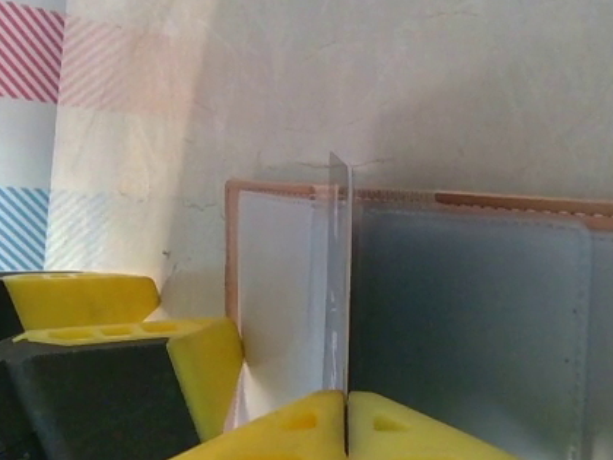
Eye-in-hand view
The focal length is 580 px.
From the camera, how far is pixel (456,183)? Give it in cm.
Roughly 11.9 centimeters.
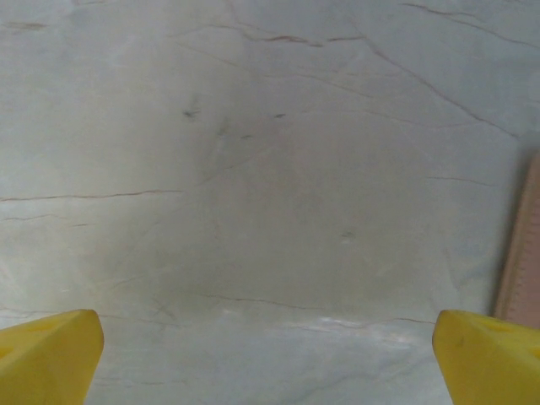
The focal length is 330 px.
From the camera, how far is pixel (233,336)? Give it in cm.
Roughly 11.0 centimeters.
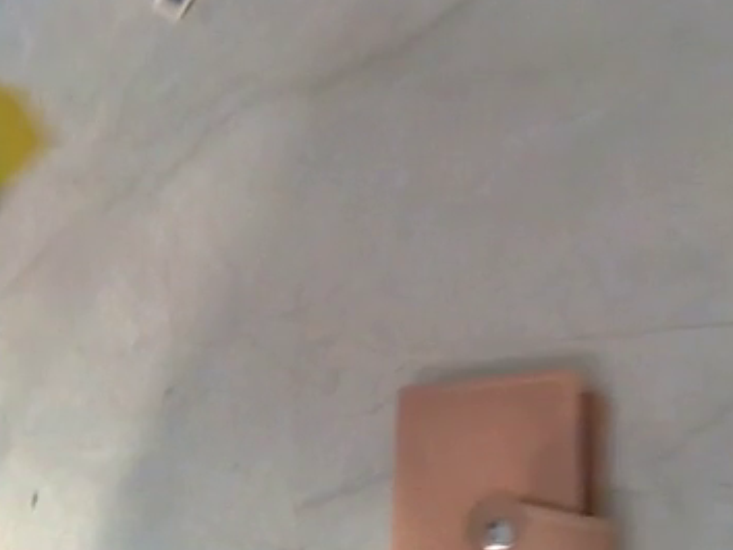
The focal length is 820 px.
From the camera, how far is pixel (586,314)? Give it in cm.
Roughly 26.9 centimeters.
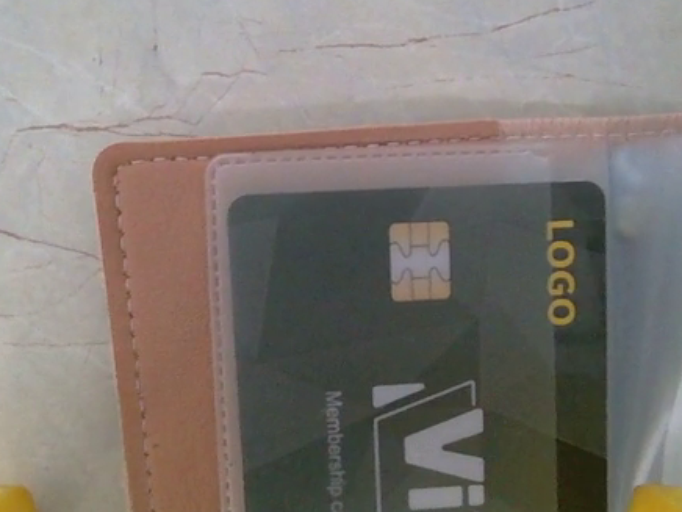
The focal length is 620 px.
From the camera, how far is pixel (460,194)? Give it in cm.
Roughly 8.9 centimeters.
